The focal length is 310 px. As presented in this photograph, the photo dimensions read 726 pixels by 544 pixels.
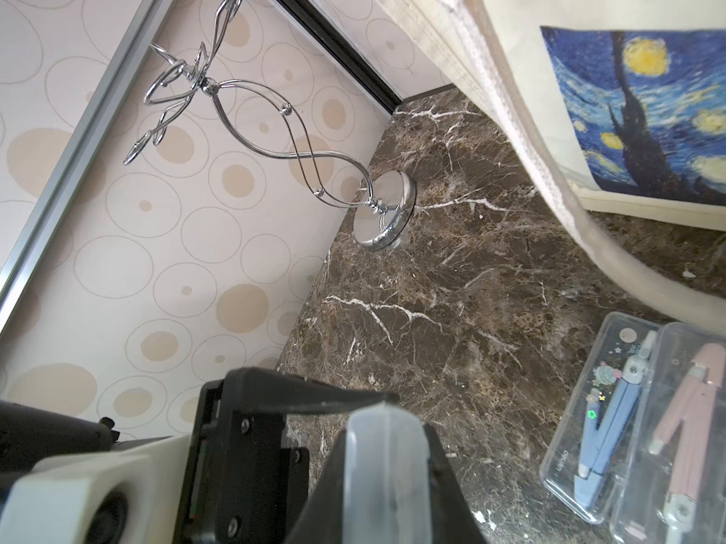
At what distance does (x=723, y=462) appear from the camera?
163 mm

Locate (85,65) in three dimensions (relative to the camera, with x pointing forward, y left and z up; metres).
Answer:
(0.483, 0.410, 0.288)

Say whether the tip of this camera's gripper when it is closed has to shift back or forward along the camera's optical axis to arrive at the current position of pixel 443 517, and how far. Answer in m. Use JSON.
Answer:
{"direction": "back", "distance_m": 0.033}

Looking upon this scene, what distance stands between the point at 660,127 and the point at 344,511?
0.183 metres

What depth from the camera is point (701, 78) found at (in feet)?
0.316

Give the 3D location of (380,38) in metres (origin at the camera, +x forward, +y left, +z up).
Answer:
(0.571, -0.036, 0.412)

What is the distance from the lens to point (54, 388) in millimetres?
557

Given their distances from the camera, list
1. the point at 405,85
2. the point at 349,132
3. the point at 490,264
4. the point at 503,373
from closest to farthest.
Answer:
the point at 503,373, the point at 490,264, the point at 405,85, the point at 349,132

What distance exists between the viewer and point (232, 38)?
563mm

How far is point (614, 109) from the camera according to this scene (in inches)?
5.29

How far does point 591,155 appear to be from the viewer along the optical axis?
18.2cm

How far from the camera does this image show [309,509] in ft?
0.214

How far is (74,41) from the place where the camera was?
1.551ft

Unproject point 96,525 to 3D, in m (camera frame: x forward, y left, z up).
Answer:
(0.095, 0.077, -0.069)

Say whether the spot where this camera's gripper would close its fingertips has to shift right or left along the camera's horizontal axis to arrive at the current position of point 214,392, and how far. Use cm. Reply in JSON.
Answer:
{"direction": "left", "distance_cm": 8.7}

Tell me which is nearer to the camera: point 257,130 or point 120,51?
point 120,51

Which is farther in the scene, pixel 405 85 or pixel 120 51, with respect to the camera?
pixel 405 85

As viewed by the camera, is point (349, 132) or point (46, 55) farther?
point (349, 132)

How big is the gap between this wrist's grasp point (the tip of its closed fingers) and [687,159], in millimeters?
180

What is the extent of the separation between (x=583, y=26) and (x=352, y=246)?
0.507 meters

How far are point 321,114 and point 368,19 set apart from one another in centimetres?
18.9

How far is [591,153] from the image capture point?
7.09 inches

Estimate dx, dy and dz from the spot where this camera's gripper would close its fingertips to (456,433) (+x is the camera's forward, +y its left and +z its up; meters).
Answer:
(0.213, -0.090, -0.105)

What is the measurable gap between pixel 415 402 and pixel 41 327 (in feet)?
1.986

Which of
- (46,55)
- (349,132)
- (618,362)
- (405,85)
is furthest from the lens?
(349,132)

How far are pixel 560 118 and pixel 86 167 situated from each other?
62.0cm

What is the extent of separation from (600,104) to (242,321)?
686 mm
